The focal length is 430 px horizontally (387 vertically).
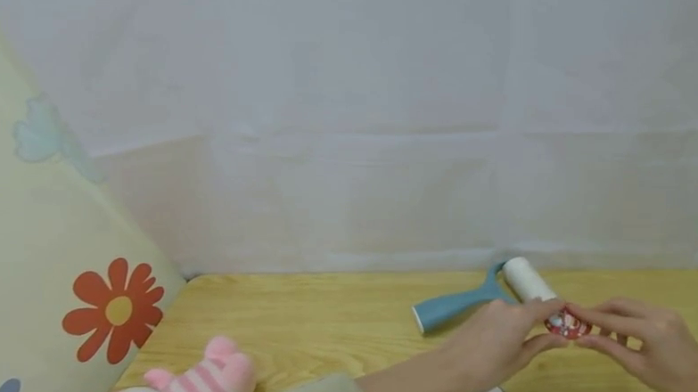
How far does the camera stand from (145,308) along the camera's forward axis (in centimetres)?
67.8

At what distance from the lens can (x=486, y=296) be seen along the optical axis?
1.909ft

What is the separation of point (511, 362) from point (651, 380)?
0.129 meters

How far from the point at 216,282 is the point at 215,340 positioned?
0.616 ft

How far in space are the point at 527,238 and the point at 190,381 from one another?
1.558 feet

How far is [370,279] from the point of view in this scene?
2.327ft

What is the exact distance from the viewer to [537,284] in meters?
0.587

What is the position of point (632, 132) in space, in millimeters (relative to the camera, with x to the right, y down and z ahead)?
(361, -95, 503)

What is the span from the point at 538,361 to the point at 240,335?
0.409 meters

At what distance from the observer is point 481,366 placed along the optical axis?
0.332 meters

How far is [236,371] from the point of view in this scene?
0.523 m

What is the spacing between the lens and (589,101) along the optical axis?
492 millimetres

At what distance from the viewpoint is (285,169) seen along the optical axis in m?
0.634

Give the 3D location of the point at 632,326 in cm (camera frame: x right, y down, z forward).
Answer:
(25.5, 13.1, 34.1)

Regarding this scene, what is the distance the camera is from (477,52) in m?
0.496

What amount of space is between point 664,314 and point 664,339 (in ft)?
0.098

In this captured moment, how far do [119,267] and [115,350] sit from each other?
4.63 inches

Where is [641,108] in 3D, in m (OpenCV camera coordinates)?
(0.359, -0.124, 0.483)
